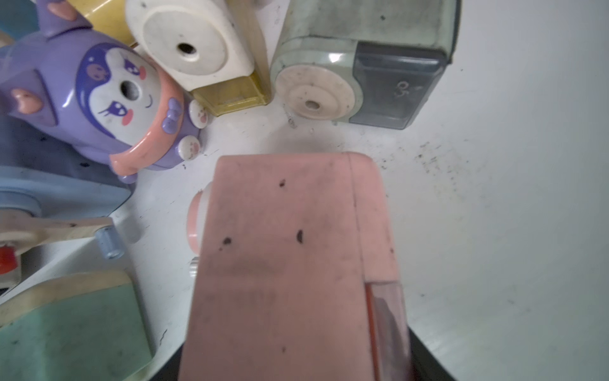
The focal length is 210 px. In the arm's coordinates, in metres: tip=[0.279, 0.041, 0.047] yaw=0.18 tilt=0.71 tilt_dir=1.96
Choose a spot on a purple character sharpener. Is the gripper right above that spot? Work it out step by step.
Purple character sharpener: pixel (108, 99)
Where the gripper would land: (314, 291)
Offset right in the image ≈ -0.092 m
Offset up in the image ≈ 0.090 m
Image right, in the arm's axes = (cos(yaw), sin(yaw)) = (cos(0.18), sin(0.18)) = (0.984, 0.179)
Image up, in the arm's axes = (-sin(yaw), cos(yaw)) = (-0.179, 0.984)
Move = offset right × image right + offset up × image up = -0.092 × (0.984, 0.179) + 0.090 × (-0.179, 0.984) = (-0.107, 0.072) m
Target = tip + move = (0.279, 0.041) + (-0.107, 0.072) = (0.172, 0.113) m
Length of the move = √((-0.107)² + 0.072²) = 0.129 m
Lined up (within 0.02 m)? 0.129 ≥ 0.02, so no
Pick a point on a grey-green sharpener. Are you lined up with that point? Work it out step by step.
Grey-green sharpener: pixel (362, 63)
Where the gripper would land: (314, 291)
Offset right in the image ≈ 0.029 m
Offset up in the image ≈ 0.102 m
Image right, in the arm's axes = (cos(yaw), sin(yaw)) = (cos(0.18), sin(0.18)) = (0.984, 0.179)
Image up, in the arm's axes = (-sin(yaw), cos(yaw)) = (-0.179, 0.984)
Move = offset right × image right + offset up × image up = 0.029 × (0.984, 0.179) + 0.102 × (-0.179, 0.984) = (0.010, 0.106) m
Target = tip + move = (0.279, 0.041) + (0.010, 0.106) = (0.289, 0.147) m
Length of the move = √(0.010² + 0.106²) = 0.106 m
Lined up (within 0.02 m)? 0.106 ≥ 0.02, so no
